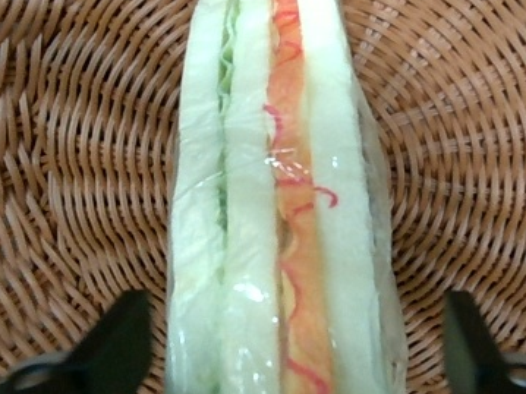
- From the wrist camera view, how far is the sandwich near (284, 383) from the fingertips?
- About 4.6 centimeters straight-line.
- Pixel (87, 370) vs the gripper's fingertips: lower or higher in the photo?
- In the photo, pixel (87, 370) appears lower than the gripper's fingertips.
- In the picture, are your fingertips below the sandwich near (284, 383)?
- No.
